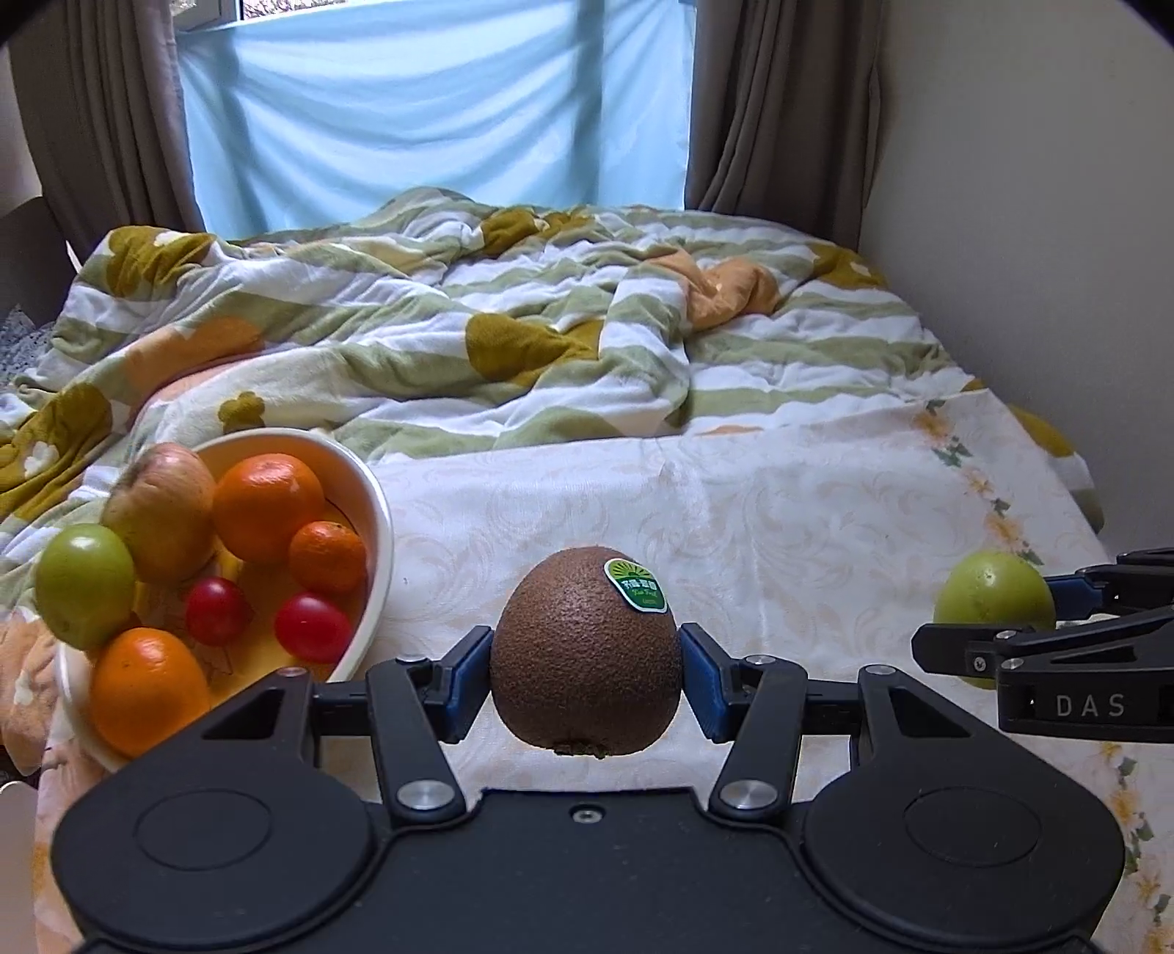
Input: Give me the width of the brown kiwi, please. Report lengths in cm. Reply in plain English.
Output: About 4.5cm.
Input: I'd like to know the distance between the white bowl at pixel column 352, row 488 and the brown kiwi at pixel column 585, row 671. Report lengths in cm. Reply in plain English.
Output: approx 17.6cm
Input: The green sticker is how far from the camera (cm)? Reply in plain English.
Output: Its depth is about 13.4cm.
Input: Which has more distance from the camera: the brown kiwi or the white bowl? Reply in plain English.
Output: The farther one is the white bowl.
